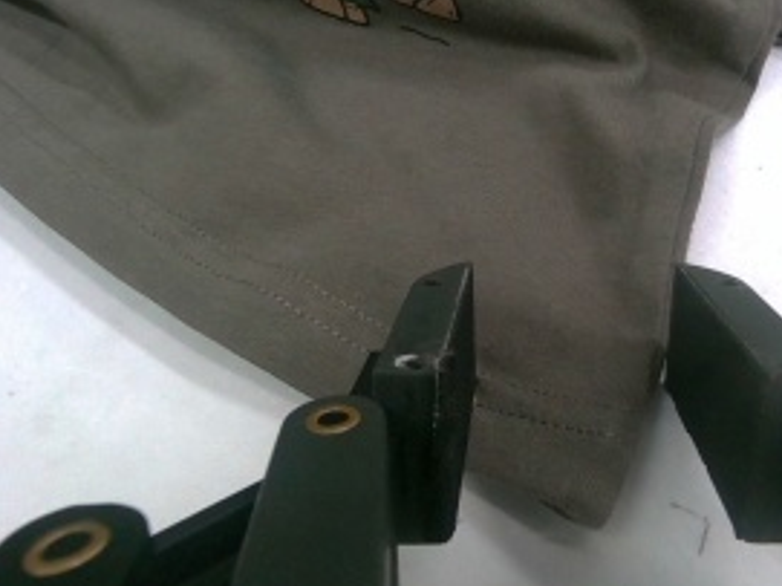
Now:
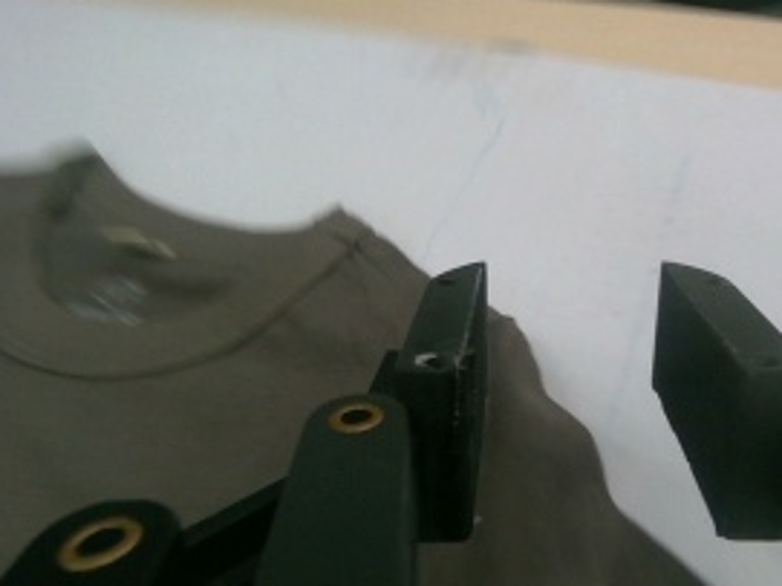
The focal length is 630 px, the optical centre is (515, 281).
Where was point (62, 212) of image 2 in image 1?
out of view
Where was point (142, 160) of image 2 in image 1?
out of view
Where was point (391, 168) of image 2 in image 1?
out of view
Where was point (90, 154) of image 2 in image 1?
out of view
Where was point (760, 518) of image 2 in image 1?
on the gripper
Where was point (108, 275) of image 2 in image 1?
out of view
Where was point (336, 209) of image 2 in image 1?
out of view
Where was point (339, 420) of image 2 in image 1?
on the gripper
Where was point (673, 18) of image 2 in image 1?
out of view
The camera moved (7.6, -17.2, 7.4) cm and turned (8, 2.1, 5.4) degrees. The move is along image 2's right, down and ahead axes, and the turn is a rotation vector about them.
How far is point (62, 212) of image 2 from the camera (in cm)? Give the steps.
In image 1: out of view, so can't triangulate
Depth: about 22.5 cm
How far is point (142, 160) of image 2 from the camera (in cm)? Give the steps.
In image 1: out of view, so can't triangulate
Depth: about 24.9 cm
